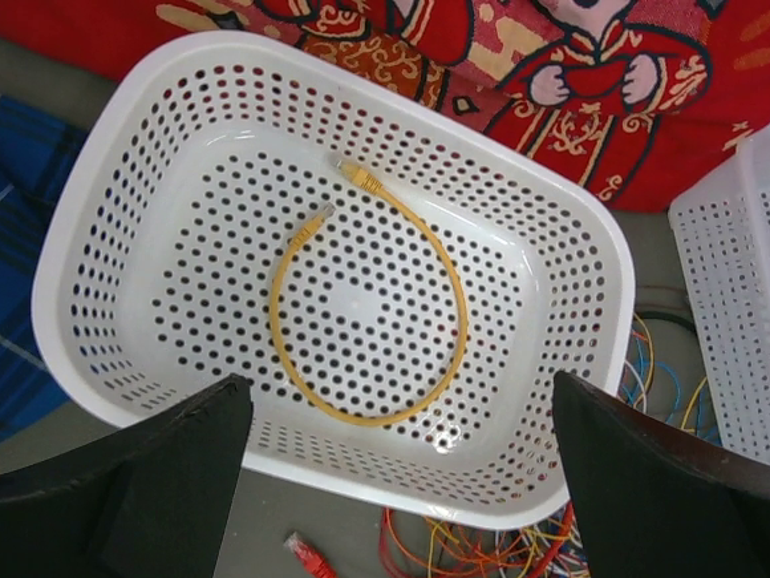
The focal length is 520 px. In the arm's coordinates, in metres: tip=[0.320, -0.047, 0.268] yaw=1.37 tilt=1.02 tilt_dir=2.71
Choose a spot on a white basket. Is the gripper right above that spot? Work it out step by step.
White basket: pixel (201, 169)
Going straight down, the gripper lands at: (287, 380)
Gap right in the picture ≈ -0.065 m
Gap up in the picture ≈ 0.150 m
Picture right, in the arm's axes = (cos(yaw), sin(yaw)) = (cos(1.37), sin(1.37)) = (0.199, 0.980)
Picture up, in the arm's axes = (-sin(yaw), cos(yaw)) = (-0.980, 0.199)
Move = gap right × picture right + gap up × picture up = -0.065 × (0.199, 0.980) + 0.150 × (-0.980, 0.199) = (-0.160, -0.034) m
New position = tip + move = (0.320, -0.047) + (-0.160, -0.034) = (0.160, -0.081) m
Distance to move = √((-0.160)² + (-0.034)²) = 0.164 m
Lined up (within 0.02 m)? 0.164 ≥ 0.02, so no
